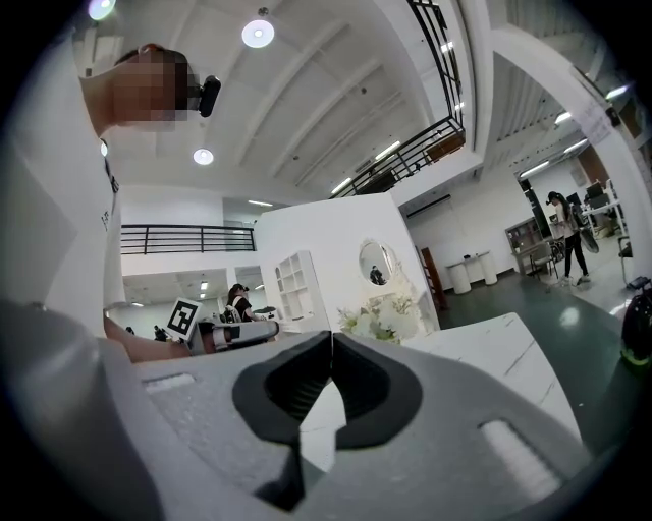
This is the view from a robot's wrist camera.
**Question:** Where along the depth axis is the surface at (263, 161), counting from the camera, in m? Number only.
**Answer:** 5.05

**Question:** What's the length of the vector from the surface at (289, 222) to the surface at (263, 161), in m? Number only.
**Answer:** 3.82

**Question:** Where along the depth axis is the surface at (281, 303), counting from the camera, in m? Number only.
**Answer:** 3.20

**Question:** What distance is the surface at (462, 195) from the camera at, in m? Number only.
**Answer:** 3.06

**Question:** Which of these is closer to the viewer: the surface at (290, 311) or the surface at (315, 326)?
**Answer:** surface at (315, 326)

